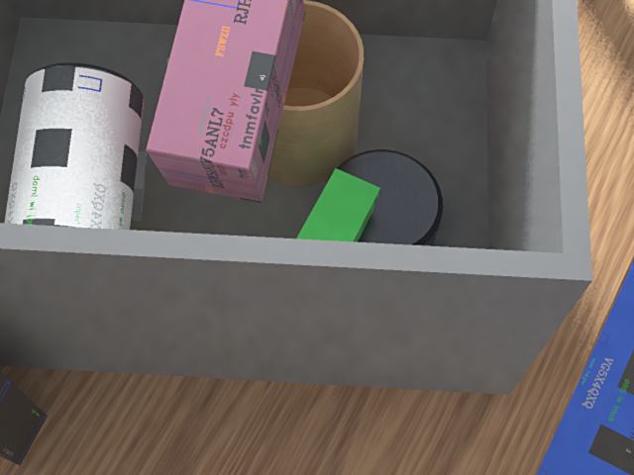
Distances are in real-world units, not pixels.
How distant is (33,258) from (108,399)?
209mm

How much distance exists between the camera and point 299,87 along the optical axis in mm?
772

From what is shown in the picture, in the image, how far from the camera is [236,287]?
520 mm

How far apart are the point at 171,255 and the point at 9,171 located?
31.1 cm

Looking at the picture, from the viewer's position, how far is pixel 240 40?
0.576 m

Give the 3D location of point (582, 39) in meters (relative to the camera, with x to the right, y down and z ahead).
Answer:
(0.213, -0.159, 0.800)

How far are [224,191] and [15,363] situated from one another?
19.9 centimetres

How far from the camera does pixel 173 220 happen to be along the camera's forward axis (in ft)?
2.402

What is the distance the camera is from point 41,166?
0.585 metres

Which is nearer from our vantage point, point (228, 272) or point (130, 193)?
point (228, 272)

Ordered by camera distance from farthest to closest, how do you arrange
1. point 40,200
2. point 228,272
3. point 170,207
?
point 170,207, point 40,200, point 228,272

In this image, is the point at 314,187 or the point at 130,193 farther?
the point at 314,187

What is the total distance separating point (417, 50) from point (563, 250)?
34.2 centimetres

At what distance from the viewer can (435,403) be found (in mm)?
682

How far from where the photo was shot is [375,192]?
0.671m

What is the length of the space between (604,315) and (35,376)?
400 millimetres

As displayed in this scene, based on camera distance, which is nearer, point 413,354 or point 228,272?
point 228,272

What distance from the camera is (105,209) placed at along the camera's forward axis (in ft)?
1.932

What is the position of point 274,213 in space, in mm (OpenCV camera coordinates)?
(-31, -18, 735)

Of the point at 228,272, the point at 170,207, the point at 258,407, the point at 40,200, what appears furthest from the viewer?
the point at 170,207

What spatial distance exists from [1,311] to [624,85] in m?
0.497

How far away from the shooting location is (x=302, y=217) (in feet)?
2.407

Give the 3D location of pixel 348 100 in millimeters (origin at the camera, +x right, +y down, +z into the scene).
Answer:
(21, -90, 660)
